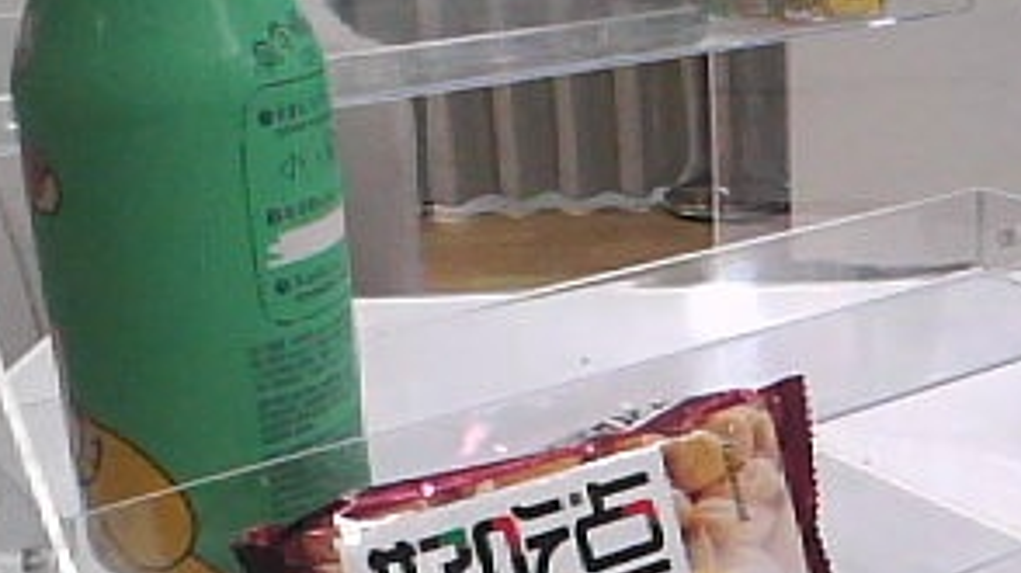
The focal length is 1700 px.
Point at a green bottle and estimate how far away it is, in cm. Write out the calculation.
Location: (168, 81)
Opposite edges: (15, 110), (320, 62)
Size in pixels = √((320 − 15)² + (110 − 62)²) = 309 px
Actual size ≈ 6.3 cm
Distance from the camera = focal length × actual size ÷ size in pixels = 1700 × 6.3 ÷ 309 = 34.7 cm
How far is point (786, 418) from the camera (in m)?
0.42
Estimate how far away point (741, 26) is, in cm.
54.6
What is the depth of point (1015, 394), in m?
0.77
